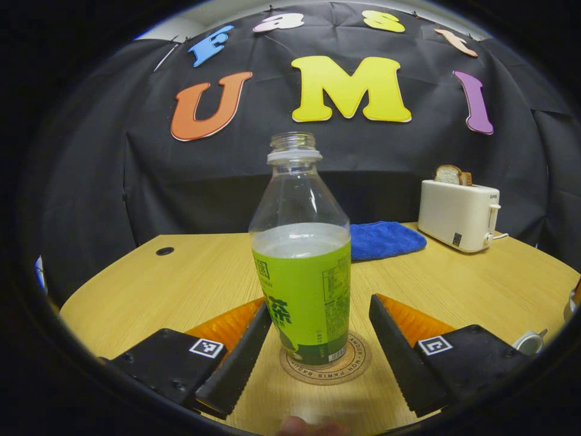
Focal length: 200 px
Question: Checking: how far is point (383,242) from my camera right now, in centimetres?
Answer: approx. 34.4 cm

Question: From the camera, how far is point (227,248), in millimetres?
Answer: approx. 427 mm

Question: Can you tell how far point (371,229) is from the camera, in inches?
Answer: approx. 16.1 in

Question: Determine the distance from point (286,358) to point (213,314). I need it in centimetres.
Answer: approx. 11.8 cm

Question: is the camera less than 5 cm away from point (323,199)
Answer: no

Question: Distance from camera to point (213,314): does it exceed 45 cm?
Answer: no

